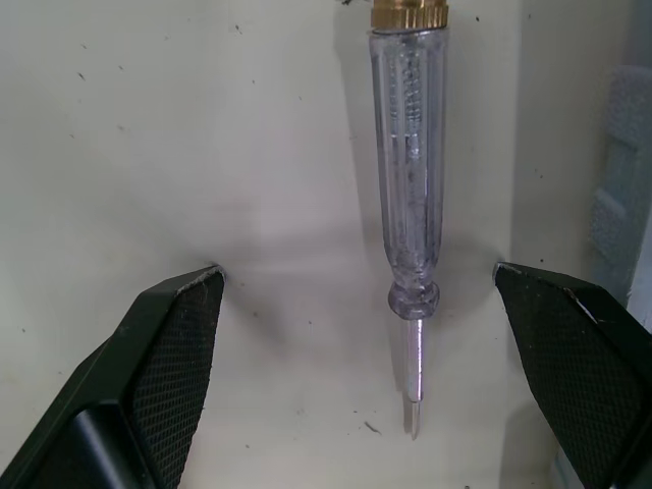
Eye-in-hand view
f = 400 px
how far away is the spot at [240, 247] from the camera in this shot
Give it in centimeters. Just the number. 9.7
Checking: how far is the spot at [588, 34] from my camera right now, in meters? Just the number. 0.072
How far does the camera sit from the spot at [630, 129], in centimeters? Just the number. 7.7
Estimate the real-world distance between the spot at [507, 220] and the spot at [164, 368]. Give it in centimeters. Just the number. 7.8
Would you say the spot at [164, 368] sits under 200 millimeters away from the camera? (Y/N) Y
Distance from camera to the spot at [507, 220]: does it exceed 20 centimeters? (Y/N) N
